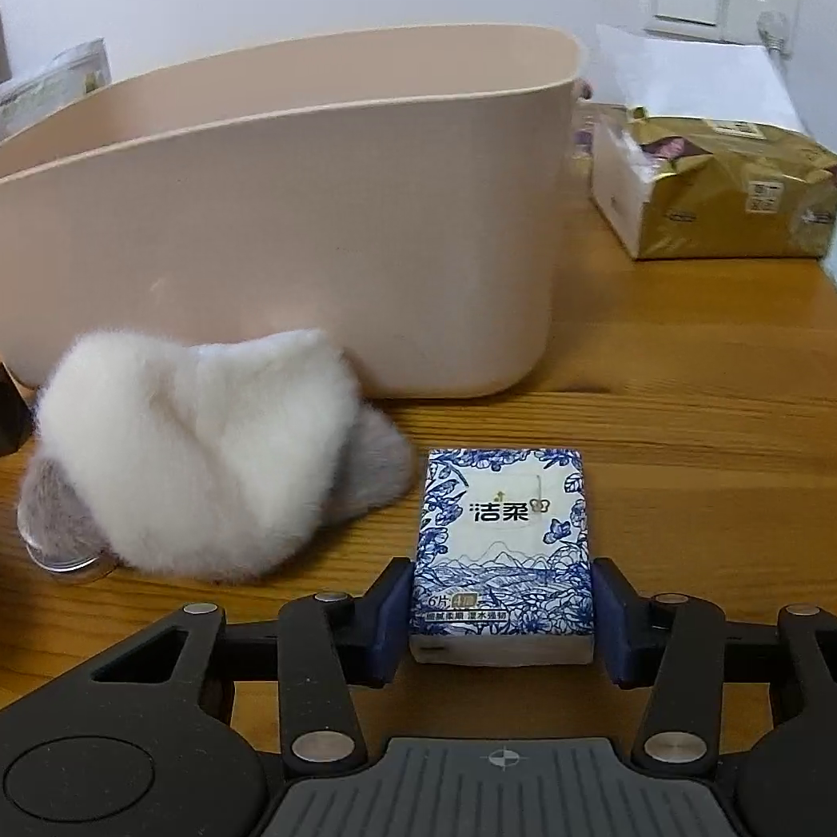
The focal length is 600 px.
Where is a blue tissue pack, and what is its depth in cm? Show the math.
Position in the image: (501, 592)
Endpoints: (416, 557), (589, 557)
Span in pixels = 589 - 416 = 173 px
Physical span ≈ 3.9 cm
Distance from the camera = focal length × physical span / span in pixels = 600 × 3.9 / 173 = 13.5 cm
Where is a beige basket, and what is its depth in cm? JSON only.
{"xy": [355, 185], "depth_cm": 14.9}
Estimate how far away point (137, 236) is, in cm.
15.6
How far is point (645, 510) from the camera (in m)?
0.191
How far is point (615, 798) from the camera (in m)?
0.050
